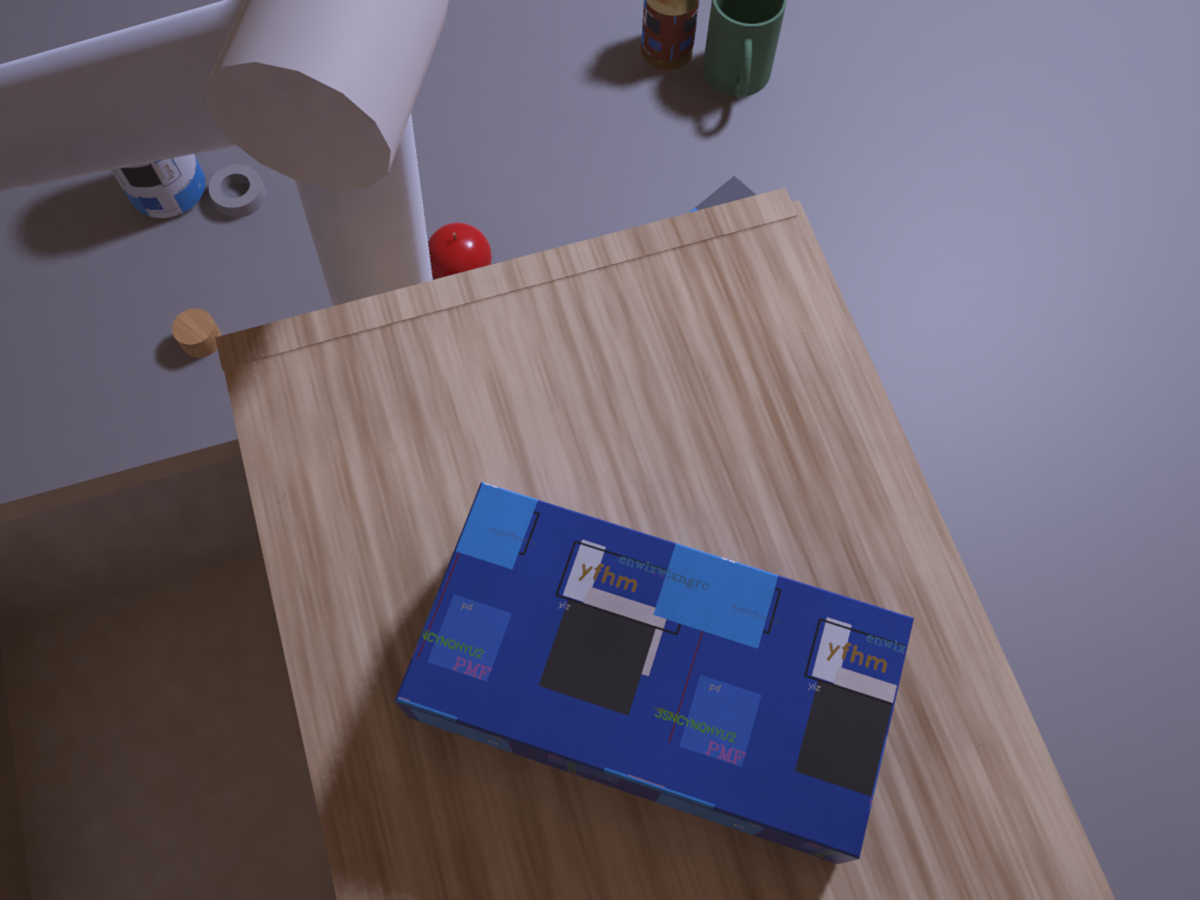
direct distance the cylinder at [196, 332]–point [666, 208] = 20 in
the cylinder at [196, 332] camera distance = 46 in
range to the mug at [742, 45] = 49 in
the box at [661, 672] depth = 15 in
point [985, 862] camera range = 15 in
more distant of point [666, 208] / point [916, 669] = Point [666, 208]
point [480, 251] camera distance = 46 in
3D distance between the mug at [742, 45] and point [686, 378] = 36 in
